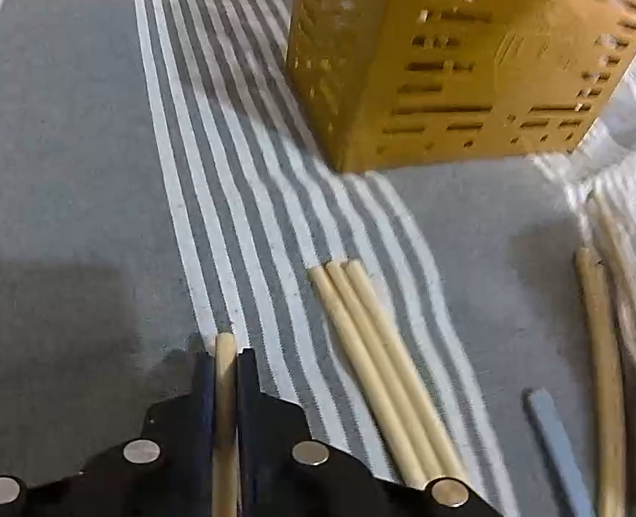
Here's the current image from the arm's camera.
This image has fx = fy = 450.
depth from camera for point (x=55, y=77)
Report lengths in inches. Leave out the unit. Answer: 7.0
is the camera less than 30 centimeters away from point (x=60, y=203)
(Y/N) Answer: Y
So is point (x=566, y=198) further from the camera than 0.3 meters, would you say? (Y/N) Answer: N
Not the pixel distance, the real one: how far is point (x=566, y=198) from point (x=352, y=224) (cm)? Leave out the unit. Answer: 11.9
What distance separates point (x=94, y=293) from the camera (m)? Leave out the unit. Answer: 0.134
